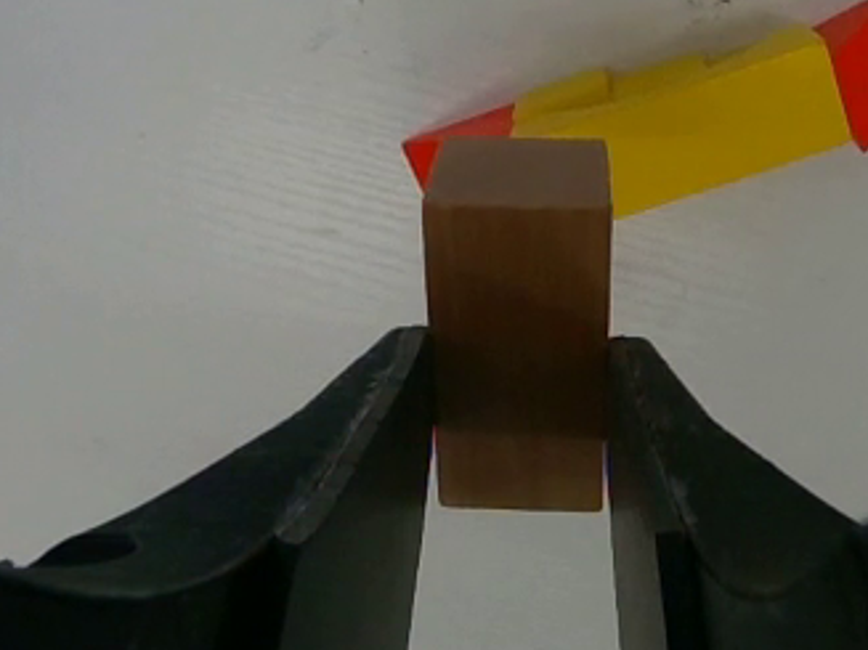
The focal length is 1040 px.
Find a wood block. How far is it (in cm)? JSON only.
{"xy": [513, 208], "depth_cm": 13.4}
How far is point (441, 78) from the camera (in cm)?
28.0
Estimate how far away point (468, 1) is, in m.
0.273
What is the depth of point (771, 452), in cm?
32.1
